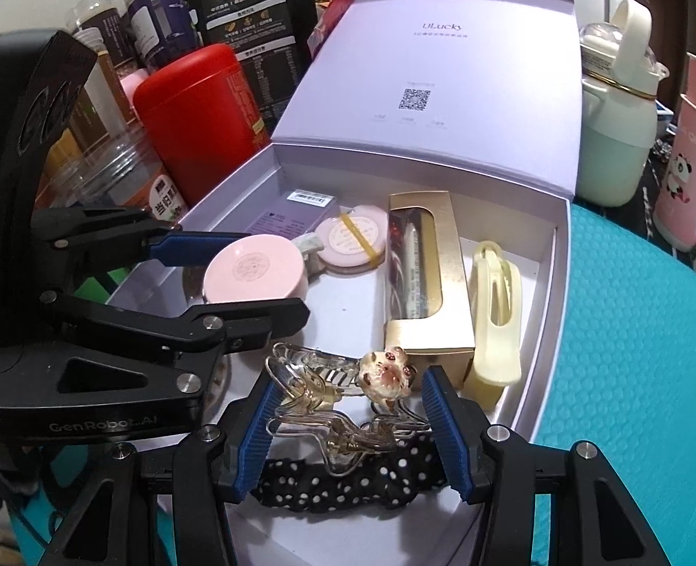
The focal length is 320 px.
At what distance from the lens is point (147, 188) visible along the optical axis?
20.8 centimetres

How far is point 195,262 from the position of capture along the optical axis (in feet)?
0.495

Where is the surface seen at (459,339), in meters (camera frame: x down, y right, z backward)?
(0.022, 0.043, -0.115)

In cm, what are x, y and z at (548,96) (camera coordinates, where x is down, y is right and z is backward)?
(-12.0, 12.7, -14.5)

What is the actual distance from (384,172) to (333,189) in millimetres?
51

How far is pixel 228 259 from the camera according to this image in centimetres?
14.3

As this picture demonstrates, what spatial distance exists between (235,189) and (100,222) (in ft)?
0.380

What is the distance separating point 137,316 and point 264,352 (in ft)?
0.325

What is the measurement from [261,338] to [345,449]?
0.055 m

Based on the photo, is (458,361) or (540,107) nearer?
(458,361)

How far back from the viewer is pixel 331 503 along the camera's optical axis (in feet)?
0.350

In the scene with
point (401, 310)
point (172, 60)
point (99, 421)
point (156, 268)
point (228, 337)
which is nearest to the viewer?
point (99, 421)

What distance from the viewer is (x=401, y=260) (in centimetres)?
15.0

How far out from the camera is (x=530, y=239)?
172mm

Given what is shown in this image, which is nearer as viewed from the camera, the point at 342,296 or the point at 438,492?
the point at 438,492

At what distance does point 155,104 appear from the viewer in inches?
7.30

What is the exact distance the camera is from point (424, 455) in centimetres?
11.1

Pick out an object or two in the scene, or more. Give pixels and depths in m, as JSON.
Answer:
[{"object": "cream plastic hair clip", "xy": [495, 311], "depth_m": 0.129}, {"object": "red cylindrical tin", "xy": [196, 117], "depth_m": 0.203}]
